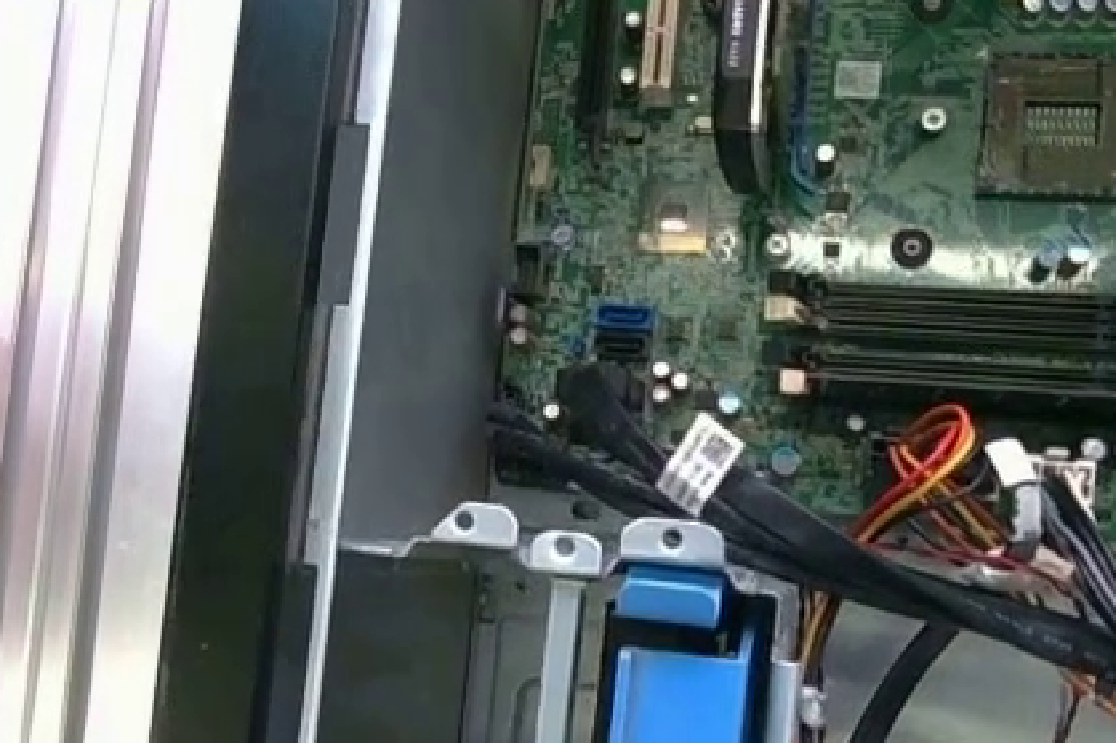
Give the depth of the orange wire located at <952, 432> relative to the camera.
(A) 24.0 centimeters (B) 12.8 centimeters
A

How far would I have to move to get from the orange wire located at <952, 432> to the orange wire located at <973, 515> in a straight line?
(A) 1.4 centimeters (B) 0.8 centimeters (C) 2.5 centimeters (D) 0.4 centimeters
C

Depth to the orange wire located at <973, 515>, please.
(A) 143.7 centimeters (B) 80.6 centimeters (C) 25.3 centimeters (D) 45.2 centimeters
C

